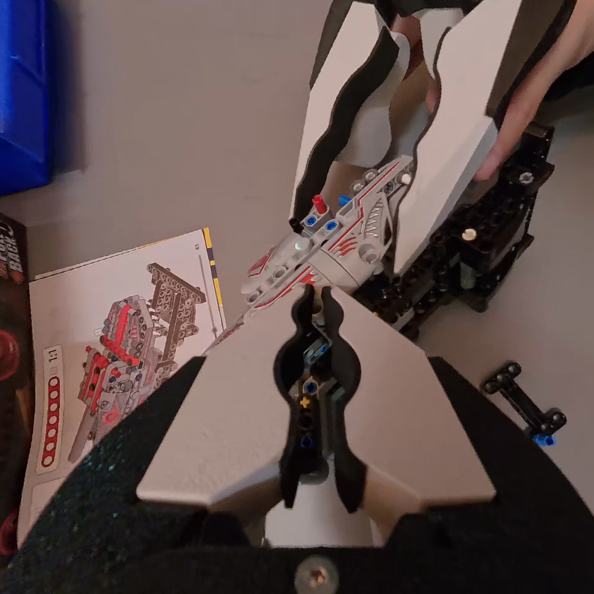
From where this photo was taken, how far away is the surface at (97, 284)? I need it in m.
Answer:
Maybe 0.257 m.
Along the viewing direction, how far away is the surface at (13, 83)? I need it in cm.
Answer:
About 25.4 cm from the camera.
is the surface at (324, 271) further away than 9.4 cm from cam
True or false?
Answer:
true
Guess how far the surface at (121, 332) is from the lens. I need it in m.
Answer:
Roughly 0.243 m.
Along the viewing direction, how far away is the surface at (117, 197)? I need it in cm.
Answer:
27.5 cm from the camera.
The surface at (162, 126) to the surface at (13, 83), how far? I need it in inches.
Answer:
About 3.4 in.
